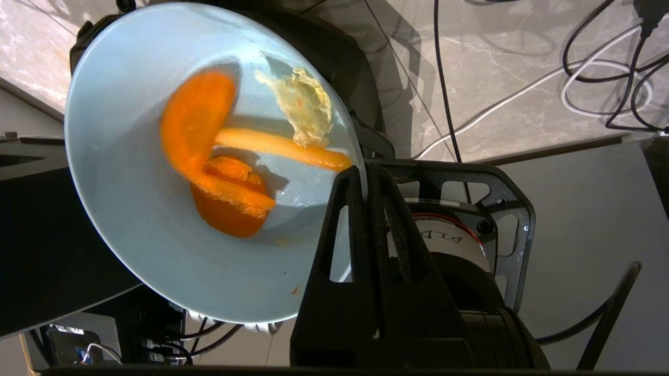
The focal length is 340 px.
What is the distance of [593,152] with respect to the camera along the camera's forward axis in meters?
0.74

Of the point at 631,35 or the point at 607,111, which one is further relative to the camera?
the point at 607,111

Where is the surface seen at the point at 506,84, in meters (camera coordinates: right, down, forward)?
(0.334, -0.206, 0.658)

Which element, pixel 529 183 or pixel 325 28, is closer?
pixel 325 28

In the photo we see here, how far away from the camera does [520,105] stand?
69.6 centimetres

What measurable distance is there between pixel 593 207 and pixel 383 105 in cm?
47.7

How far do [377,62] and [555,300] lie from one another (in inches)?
22.08

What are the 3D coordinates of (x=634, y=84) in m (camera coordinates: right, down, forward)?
(0.549, -0.193, 0.614)

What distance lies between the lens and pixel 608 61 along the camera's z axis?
588 mm

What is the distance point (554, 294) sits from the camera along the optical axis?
624 millimetres

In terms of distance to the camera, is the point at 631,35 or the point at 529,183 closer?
the point at 631,35

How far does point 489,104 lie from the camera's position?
0.70 metres

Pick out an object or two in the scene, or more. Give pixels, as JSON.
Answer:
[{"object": "pale blue dish", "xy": [130, 224]}]

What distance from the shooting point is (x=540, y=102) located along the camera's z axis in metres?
0.68

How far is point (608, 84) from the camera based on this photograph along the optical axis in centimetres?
62.5

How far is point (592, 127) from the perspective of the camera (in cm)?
71.6

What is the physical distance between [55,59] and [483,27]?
945mm

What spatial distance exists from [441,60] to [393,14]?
130 millimetres
